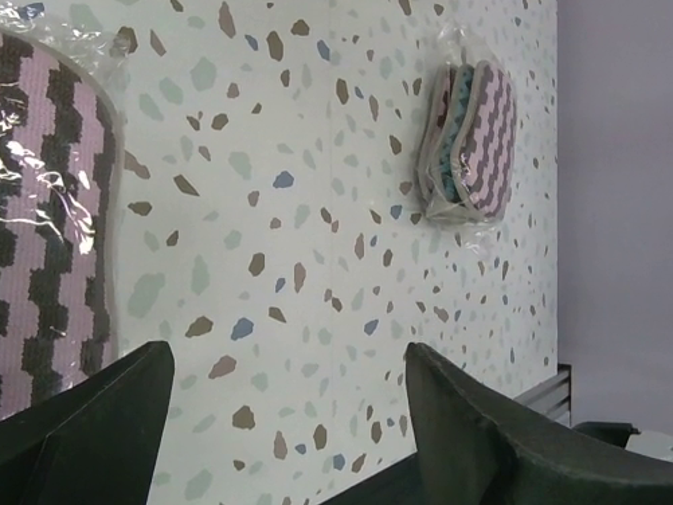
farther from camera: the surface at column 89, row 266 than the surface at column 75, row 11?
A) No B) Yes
A
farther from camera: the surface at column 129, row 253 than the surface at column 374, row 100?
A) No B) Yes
A
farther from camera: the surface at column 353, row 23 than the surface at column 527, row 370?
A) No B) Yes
A
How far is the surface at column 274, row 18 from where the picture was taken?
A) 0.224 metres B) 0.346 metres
B
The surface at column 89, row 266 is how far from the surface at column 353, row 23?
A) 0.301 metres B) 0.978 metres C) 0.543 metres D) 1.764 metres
A
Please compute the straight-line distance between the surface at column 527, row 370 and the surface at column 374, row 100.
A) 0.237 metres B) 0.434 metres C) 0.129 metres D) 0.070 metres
B
